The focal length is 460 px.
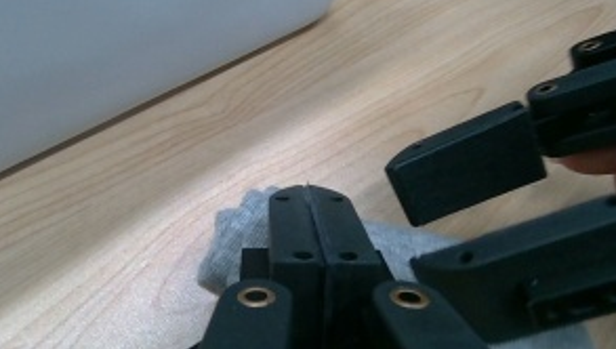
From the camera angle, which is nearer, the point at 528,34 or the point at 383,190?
the point at 383,190

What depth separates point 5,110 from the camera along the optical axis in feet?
0.413

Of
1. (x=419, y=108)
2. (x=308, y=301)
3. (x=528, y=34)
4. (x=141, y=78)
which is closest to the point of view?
(x=308, y=301)

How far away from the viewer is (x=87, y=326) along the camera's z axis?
0.114 metres

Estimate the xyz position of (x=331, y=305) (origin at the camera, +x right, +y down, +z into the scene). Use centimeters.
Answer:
(0.4, 2.1, 7.4)

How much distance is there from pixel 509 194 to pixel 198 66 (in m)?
0.129

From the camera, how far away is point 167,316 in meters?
0.120

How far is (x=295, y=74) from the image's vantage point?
0.206m

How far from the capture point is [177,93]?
184mm

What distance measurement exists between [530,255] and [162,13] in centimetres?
12.9

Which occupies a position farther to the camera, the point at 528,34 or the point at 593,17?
the point at 593,17

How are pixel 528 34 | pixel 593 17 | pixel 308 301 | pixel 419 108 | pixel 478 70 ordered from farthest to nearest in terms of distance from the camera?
pixel 593 17, pixel 528 34, pixel 478 70, pixel 419 108, pixel 308 301

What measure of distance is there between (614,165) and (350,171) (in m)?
0.078

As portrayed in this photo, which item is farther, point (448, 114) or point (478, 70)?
point (478, 70)

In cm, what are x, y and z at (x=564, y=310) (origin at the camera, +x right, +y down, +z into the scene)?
(5.3, 2.9, 10.0)

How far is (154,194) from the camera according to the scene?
5.80 inches

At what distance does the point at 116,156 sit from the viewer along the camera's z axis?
6.13 inches

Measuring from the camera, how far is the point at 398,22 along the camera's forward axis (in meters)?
0.254

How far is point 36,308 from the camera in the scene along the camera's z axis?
0.375 feet

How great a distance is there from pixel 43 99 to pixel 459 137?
0.402ft

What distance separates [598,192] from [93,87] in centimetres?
19.1

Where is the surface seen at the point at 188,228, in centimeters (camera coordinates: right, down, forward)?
(-3.8, 1.7, 14.1)
